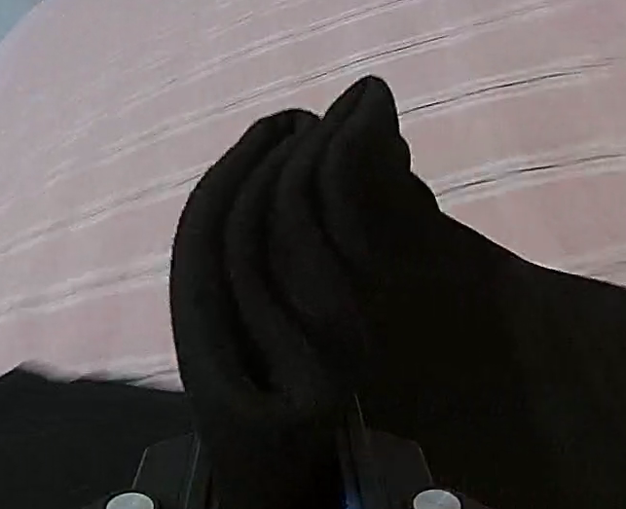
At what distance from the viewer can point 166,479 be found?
9.1 centimetres

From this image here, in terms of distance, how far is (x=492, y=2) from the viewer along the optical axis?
1.211 feet

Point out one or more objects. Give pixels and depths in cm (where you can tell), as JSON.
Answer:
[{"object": "sheet", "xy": [570, 27], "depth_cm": 31.9}, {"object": "pants", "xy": [307, 271]}]

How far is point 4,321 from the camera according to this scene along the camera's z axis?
385mm

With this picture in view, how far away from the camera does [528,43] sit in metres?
0.326

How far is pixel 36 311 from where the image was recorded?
1.230ft

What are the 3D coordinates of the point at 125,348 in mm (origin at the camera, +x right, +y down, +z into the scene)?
(-102, 52, 317)

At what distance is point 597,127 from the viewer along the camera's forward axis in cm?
26.5

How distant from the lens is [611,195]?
24.2 cm

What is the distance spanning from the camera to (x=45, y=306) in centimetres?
37.4
